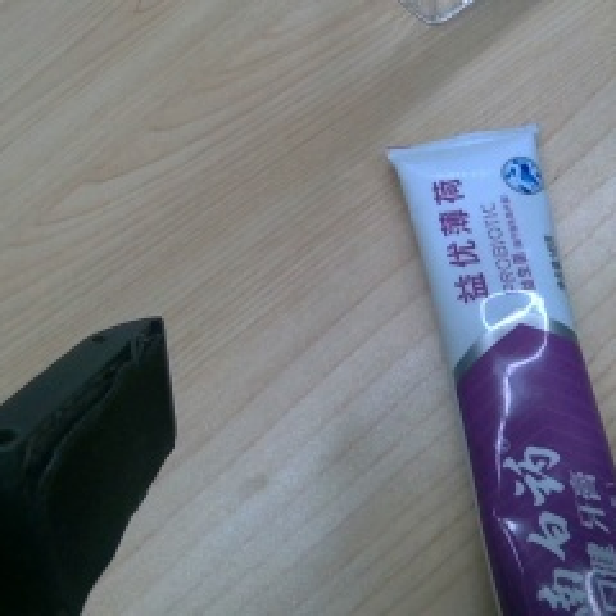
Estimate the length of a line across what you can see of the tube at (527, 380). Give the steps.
Real span: about 3.2 cm
Endpoints: (457, 398), (584, 367)
Span in the image = sqrt((584 - 457)^2 + (398 - 367)^2) = 131 px
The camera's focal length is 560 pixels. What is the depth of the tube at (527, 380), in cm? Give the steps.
Depth = focal length * real span / span in the image = 560 * 3.2 / 131 = 13.7 cm
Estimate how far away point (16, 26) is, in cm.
22.9
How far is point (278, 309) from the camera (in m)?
0.174
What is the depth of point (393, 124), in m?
0.184
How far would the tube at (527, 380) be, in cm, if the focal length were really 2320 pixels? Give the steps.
Depth = focal length * real span / span in the image = 2320 * 3.2 / 131 = 56.7 cm
